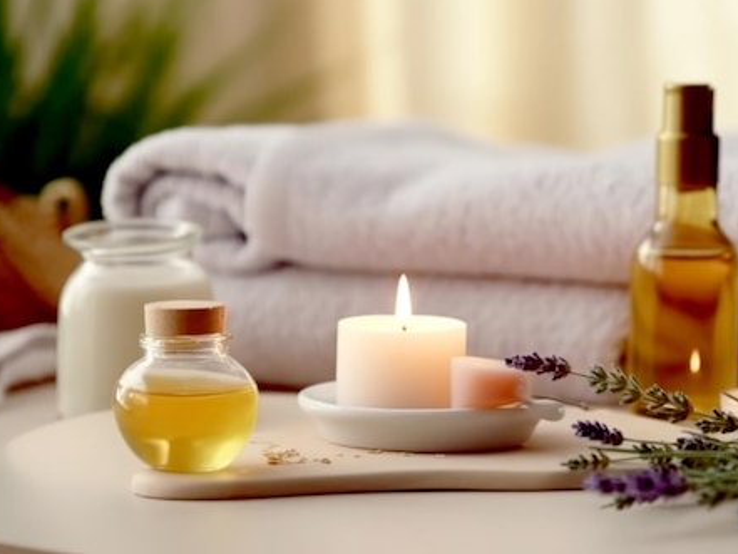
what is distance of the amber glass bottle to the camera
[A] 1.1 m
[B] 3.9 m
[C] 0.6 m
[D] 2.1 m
A

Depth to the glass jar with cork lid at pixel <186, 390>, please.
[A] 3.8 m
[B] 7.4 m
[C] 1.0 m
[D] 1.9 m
C

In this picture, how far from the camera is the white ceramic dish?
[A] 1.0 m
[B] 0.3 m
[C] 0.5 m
A

